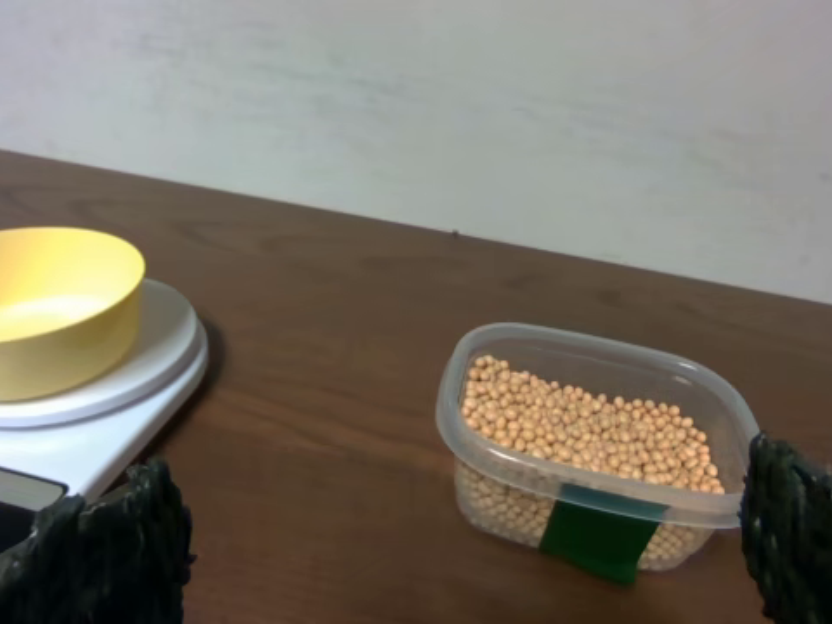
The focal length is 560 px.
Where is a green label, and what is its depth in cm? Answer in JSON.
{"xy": [595, 538], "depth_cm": 26.3}
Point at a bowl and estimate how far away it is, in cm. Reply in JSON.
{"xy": [16, 295], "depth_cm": 32.7}
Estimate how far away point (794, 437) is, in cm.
39.5
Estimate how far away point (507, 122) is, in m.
0.558
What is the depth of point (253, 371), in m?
0.380
